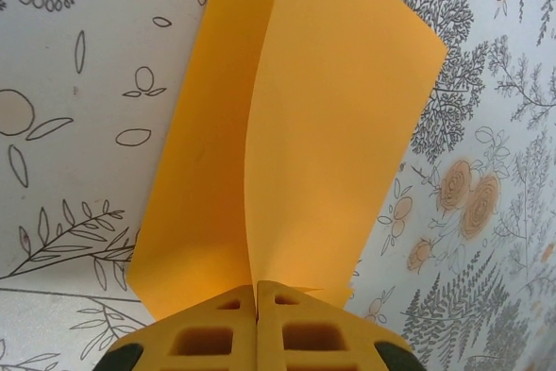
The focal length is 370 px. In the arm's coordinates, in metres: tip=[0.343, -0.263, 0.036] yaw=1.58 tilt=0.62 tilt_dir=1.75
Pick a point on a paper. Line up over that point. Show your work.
Paper: pixel (309, 205)
Spot straight below the gripper: (215, 262)
Offset right in the image ≈ 0.036 m
Offset up in the image ≈ 0.008 m
Image right, in the arm's axes = (cos(yaw), sin(yaw)) = (cos(1.58), sin(1.58)) = (-0.009, 1.000)
Image up, in the arm's axes = (-sin(yaw), cos(yaw)) = (-1.000, -0.009)
Move = offset right × image right + offset up × image up = 0.036 × (-0.009, 1.000) + 0.008 × (-1.000, -0.009) = (-0.008, 0.036) m
Goal = tip + move = (0.343, -0.263) + (-0.008, 0.036) = (0.335, -0.227) m
Length of the move = √((-0.008)² + 0.036²) = 0.037 m
Lined up to begin with (within 0.02 m)? 0.037 ≥ 0.02, so no
